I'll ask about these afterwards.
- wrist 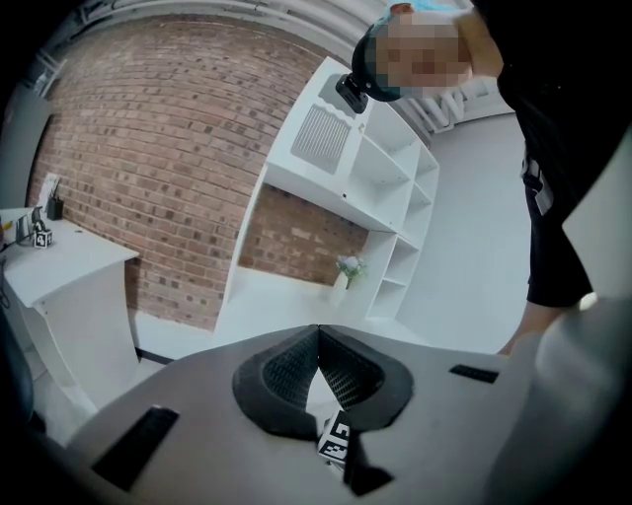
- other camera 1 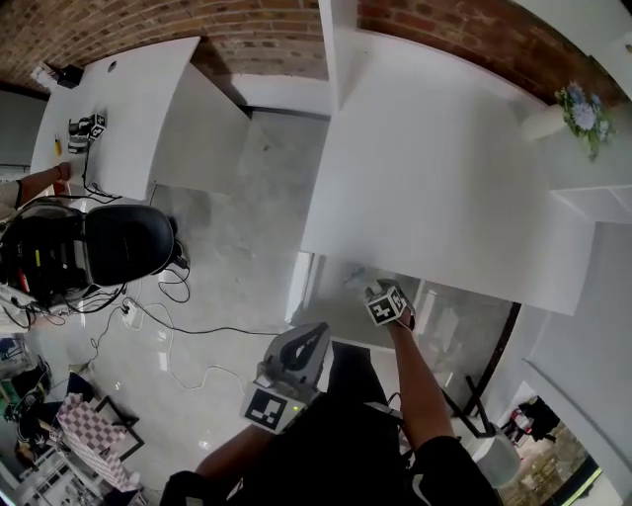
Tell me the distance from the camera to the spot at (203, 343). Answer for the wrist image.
0.620 meters

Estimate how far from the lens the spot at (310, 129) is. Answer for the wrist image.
0.444 meters

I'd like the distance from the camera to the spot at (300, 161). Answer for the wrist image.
0.451 meters

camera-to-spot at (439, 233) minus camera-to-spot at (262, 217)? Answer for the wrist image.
0.320 meters

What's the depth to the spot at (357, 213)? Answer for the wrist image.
0.669 meters

